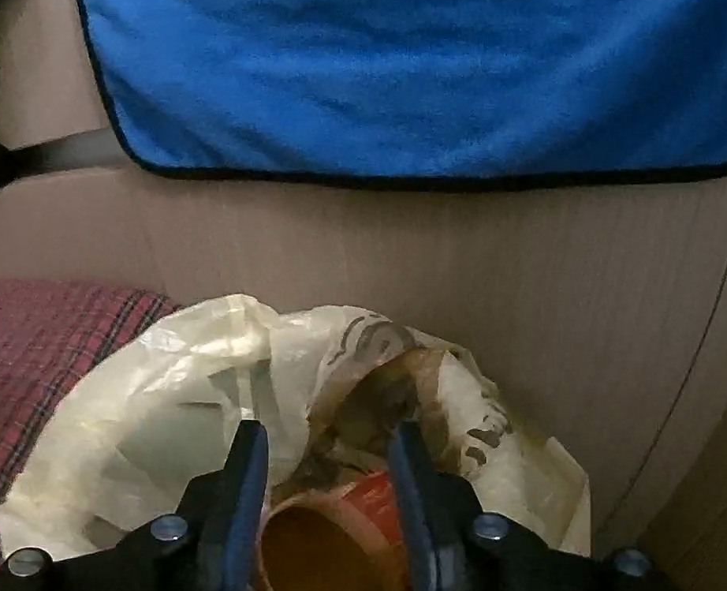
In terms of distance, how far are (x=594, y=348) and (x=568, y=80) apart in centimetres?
16.2

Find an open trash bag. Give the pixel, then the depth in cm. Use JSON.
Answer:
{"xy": [189, 375], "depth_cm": 25.6}

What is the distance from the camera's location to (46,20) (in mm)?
219

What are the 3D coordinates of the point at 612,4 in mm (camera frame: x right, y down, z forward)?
(107, -122, 157)

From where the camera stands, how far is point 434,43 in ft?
0.615

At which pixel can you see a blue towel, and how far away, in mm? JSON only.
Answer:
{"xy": [426, 36], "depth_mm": 187}

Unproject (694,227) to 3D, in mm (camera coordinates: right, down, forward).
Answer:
(177, -37, 213)

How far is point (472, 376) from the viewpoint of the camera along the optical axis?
0.770 feet

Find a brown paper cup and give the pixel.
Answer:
(331, 573)

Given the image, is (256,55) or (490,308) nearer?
(256,55)

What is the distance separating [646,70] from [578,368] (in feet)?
0.597

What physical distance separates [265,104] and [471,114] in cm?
9.6

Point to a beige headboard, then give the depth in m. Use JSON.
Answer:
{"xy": [410, 249], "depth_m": 0.263}

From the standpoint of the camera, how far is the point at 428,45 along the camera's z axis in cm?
18.9

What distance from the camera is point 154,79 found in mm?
214

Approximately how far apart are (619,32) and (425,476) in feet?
0.622

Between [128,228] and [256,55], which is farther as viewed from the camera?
[128,228]

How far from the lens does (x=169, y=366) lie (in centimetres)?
25.2

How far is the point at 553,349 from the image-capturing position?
0.279 m

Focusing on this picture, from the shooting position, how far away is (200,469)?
0.265 meters
